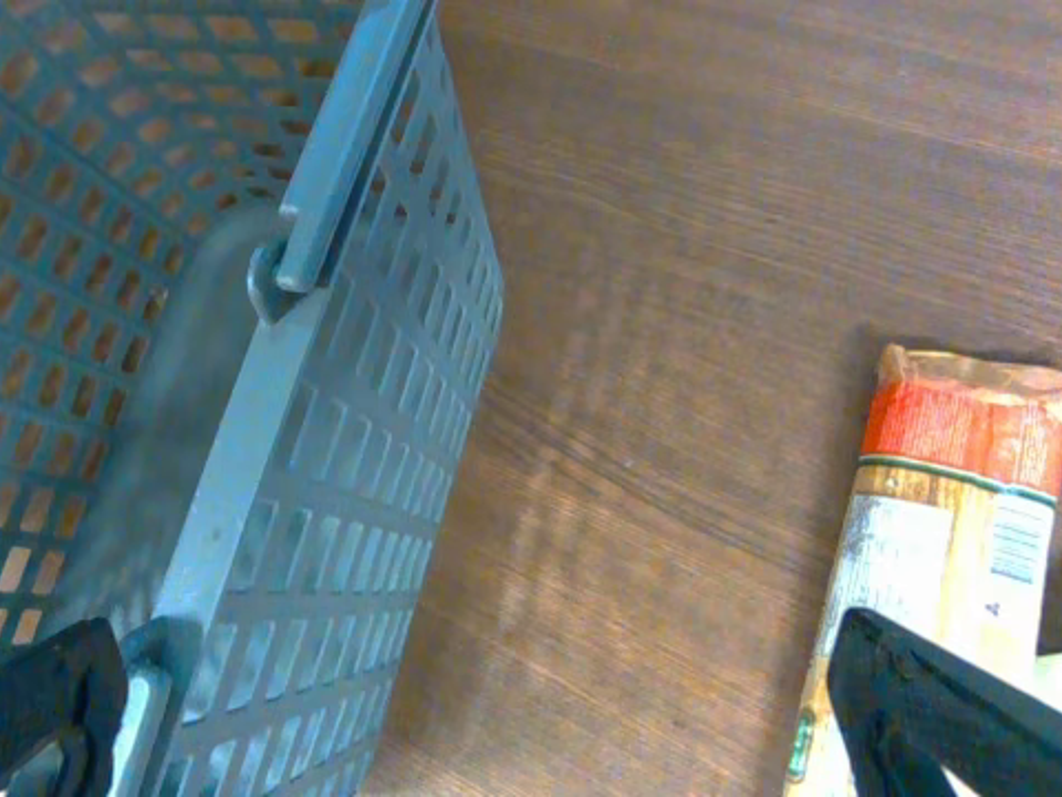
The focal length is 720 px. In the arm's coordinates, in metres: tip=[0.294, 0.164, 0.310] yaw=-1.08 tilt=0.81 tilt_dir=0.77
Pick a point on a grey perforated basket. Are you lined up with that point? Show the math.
Grey perforated basket: at (89, 178)
Going straight down, the gripper lands at: (642, 641)
Offset right in the image ≈ -0.276 m
Offset up in the image ≈ 0.241 m
Image right, in the arm's axes = (cos(yaw), sin(yaw)) = (cos(-1.08), sin(-1.08)) = (0.471, -0.882)
Image up, in the arm's axes = (-sin(yaw), cos(yaw)) = (0.882, 0.471)
Move = offset right × image right + offset up × image up = -0.276 × (0.471, -0.882) + 0.241 × (0.882, 0.471) = (0.083, 0.357) m
New position = tip + move = (0.294, 0.164) + (0.083, 0.357) = (0.377, 0.521) m
Length of the move = √(0.083² + 0.357²) = 0.367 m
Lined up (within 0.02 m)? 0.367 ≥ 0.02, so no
